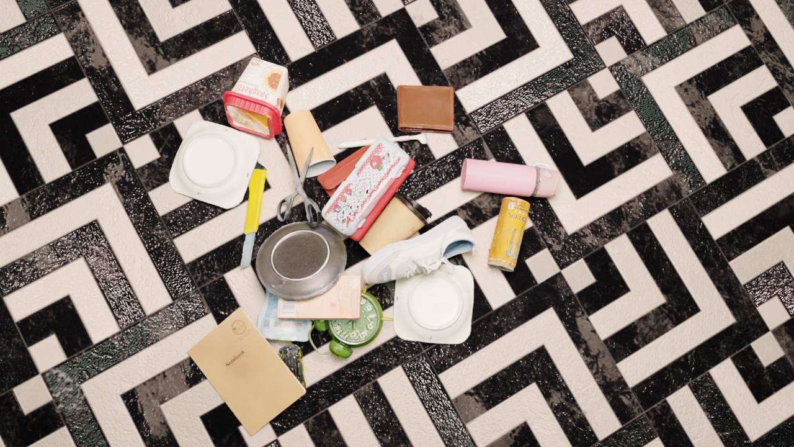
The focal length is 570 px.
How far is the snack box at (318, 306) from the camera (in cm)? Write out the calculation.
Opposite edges: (278, 299), (361, 298)
Actual size across the view ≈ 15.7 cm
Size in pixels = sqrt((361 - 278)^2 + (299 - 298)^2) = 83 px
Distance = focal length * actual size / size in pixels = 570 * 15.7 / 83 = 107.8 cm
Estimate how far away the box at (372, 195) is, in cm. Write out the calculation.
Opposite edges: (391, 140), (329, 224)
Actual size across the view ≈ 20.6 cm
Size in pixels = sqrt((391 - 329)^2 + (224 - 140)^2) = 104 px
Distance = focal length * actual size / size in pixels = 570 * 20.6 / 104 = 112.9 cm
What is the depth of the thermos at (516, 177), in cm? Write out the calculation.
Opposite edges: (461, 173), (558, 184)
Actual size across the view ≈ 20.5 cm
Size in pixels = sqrt((558 - 461)^2 + (184 - 173)^2) = 98 px
Distance = focal length * actual size / size in pixels = 570 * 20.5 / 98 = 119.2 cm
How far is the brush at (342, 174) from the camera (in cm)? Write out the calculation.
Opposite edges: (368, 146), (327, 193)
Actual size across the view ≈ 12.8 cm
Size in pixels = sqrt((368 - 327)^2 + (193 - 146)^2) = 62 px
Distance = focal length * actual size / size in pixels = 570 * 12.8 / 62 = 117.7 cm
